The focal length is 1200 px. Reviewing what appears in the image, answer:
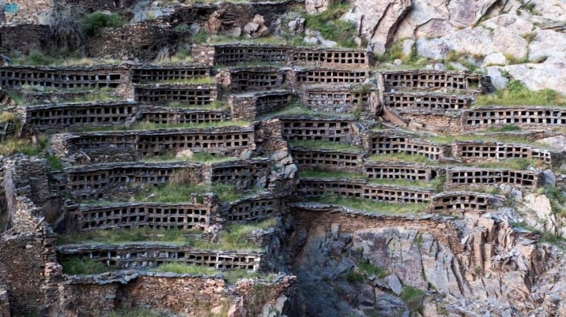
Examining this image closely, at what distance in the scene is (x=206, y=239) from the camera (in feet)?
155

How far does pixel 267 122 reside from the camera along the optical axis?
5222 centimetres

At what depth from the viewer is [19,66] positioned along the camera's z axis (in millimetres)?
53781

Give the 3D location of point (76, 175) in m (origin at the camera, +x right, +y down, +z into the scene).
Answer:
(-8.31, 0.68, 48.22)

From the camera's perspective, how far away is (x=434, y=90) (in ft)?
187

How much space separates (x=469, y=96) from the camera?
184 ft

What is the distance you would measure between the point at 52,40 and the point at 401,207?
18779 mm

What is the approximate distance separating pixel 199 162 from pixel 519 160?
14.1 m

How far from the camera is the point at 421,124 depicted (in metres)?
55.7

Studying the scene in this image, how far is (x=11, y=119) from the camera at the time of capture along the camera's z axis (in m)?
49.4

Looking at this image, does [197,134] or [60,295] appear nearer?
[60,295]

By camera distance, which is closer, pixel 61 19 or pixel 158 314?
pixel 158 314

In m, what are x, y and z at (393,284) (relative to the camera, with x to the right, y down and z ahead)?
(4.64, 5.28, 50.22)

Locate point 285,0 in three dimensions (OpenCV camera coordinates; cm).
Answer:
(15, -810, 6144)

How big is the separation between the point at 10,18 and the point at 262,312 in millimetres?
22440

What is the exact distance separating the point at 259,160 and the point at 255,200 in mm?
1901

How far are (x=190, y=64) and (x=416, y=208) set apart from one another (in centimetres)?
1275

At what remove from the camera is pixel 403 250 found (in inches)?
2010

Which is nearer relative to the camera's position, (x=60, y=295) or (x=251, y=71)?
(x=60, y=295)

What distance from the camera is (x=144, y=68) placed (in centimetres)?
5509

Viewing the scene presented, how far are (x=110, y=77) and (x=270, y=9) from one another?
34.3ft
